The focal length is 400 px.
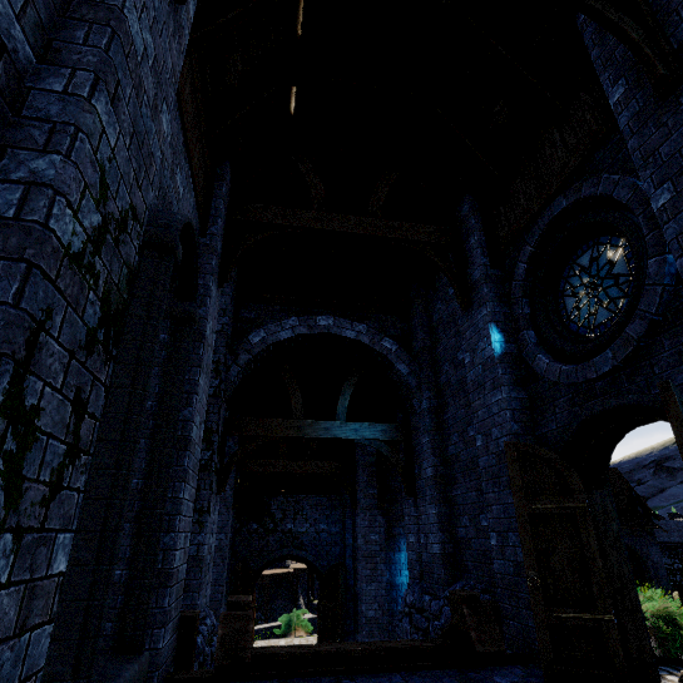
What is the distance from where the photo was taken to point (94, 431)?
82.6 inches

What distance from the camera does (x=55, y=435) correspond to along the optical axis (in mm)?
1702

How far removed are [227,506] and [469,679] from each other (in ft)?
33.4

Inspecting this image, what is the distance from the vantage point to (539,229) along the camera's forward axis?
19.9 ft

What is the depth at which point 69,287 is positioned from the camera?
1770mm

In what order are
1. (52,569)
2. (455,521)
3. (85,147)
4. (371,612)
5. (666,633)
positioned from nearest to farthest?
(52,569) → (85,147) → (666,633) → (455,521) → (371,612)

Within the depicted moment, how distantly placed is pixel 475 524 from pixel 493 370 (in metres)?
2.86

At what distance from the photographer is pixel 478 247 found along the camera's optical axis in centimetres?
732

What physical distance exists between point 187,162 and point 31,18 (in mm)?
3407

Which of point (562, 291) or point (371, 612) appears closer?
point (562, 291)

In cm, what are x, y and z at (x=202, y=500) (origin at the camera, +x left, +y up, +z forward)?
(259, -298, 725)

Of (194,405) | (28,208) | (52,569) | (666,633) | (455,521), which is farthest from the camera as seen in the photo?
(455,521)

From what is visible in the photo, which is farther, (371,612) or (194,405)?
(371,612)

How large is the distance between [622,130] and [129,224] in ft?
16.3

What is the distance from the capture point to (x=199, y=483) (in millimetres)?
7376

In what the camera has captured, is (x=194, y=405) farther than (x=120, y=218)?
Yes

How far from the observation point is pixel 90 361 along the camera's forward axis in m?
2.02

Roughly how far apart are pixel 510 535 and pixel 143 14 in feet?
22.0

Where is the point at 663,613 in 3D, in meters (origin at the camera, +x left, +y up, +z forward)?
(-4.47, -3.79, 5.48)

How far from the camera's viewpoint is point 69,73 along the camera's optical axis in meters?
1.95

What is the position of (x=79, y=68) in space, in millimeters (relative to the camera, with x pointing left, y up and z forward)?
(1267, 1313, 1978)

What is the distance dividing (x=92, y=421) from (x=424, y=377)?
7.90 m

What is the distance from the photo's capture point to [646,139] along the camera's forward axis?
414 centimetres
